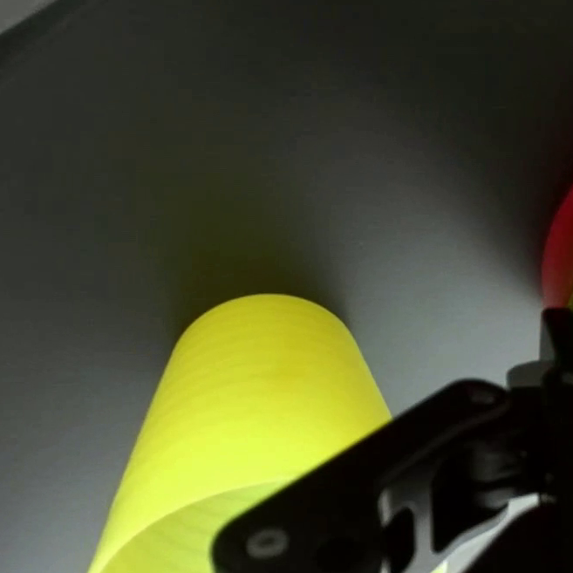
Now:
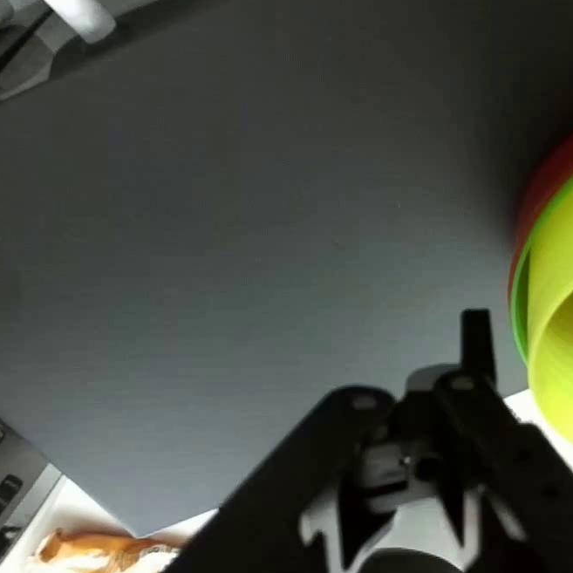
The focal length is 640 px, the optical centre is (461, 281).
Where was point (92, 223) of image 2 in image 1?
out of view
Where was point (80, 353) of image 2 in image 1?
[5, 497]
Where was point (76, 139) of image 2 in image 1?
out of view
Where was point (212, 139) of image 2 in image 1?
[102, 213]
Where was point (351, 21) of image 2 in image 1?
[249, 25]
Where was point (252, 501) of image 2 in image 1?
on the gripper
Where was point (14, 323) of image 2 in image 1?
out of view
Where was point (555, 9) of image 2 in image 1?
out of view
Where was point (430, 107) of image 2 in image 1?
[377, 117]
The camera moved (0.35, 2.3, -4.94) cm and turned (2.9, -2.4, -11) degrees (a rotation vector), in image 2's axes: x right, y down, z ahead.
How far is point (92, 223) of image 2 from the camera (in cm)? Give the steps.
In image 1: out of view, so can't triangulate
Depth ≈ 23.5 cm
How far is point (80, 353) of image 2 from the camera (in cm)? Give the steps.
In image 1: (5, 497)
Lens distortion: small
With the camera's turn undone = (5, 497) rotated by (-2.9, 2.4, 11) degrees = (3, 439)
Disparity in y = 439 − 353 = 86 px
Pixels from centre = 439 − 281 = 158 px
Depth = (focal length × move down − pixels from centre × move ahead) / disparity = (640 × 2.3 − 158 × (-4.94)) / 86 = (1472 − (-780.52)) / 86 = 2252.52 / 86 = 26.2 cm
